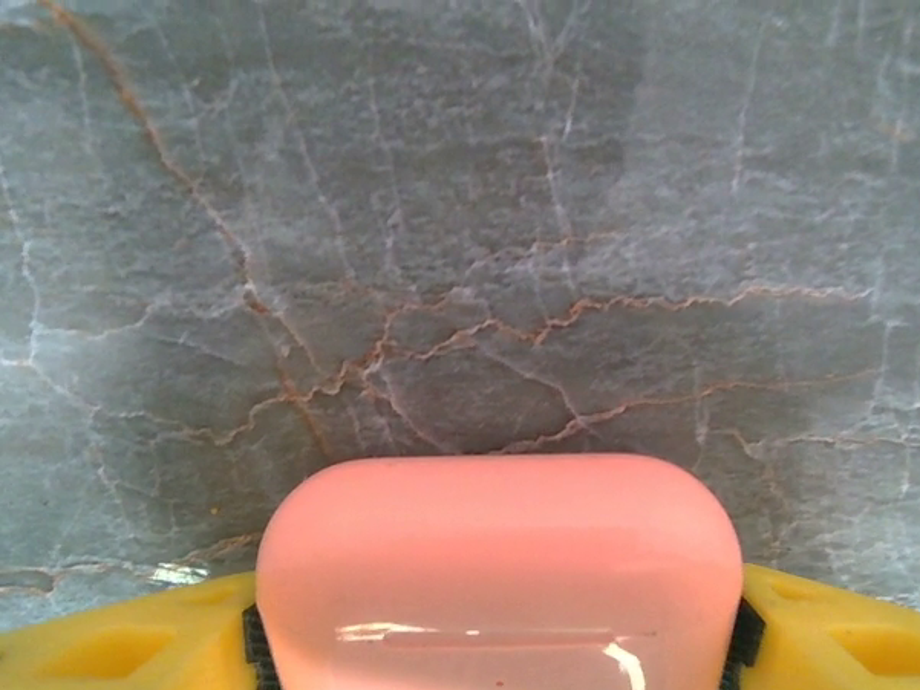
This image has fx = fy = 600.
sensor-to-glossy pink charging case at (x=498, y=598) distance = 69mm
